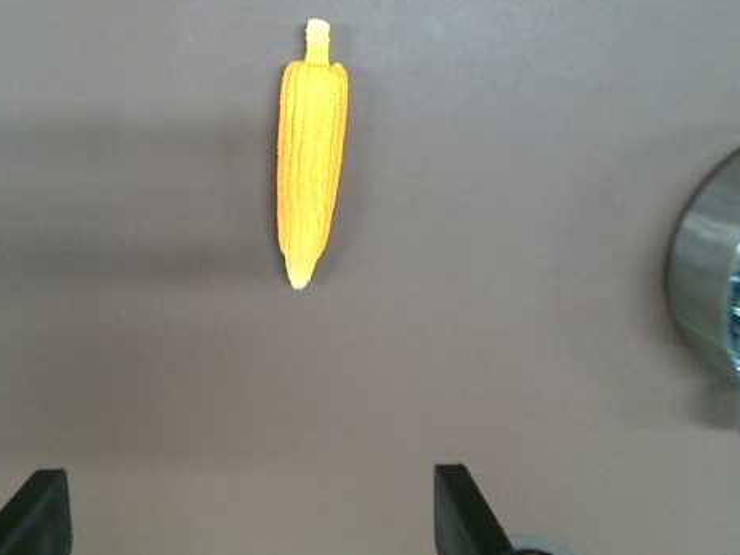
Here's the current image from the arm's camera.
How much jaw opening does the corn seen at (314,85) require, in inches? I'd put it at 2.0 inches.
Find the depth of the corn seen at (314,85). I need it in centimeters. Approximately 45.0 centimeters.
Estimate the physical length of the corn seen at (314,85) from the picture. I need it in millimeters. It comes to about 211 millimeters.
